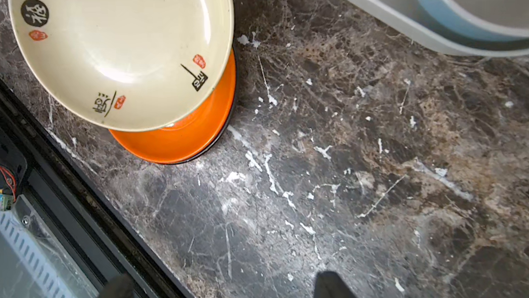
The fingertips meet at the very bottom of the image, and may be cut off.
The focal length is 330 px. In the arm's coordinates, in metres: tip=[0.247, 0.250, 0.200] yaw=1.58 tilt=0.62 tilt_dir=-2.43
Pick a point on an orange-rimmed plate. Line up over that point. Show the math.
Orange-rimmed plate: at (178, 142)
Spot straight below the gripper: (318, 169)
Error right in the image ≈ -0.122 m
Error up in the image ≈ 0.016 m
Image right, in the arm's axes = (cos(yaw), sin(yaw)) = (cos(1.58), sin(1.58)) = (-0.009, 1.000)
Image up, in the arm's axes = (-sin(yaw), cos(yaw)) = (-1.000, -0.009)
Move = error right × image right + error up × image up = -0.122 × (-0.009, 1.000) + 0.016 × (-1.000, -0.009) = (-0.015, -0.122) m
Goal = tip + move = (0.247, 0.250) + (-0.015, -0.122) = (0.232, 0.128) m
Length of the move = √((-0.015)² + (-0.122)²) = 0.123 m
Lined up before moving (within 0.02 m)? 0.123 ≥ 0.02, so no
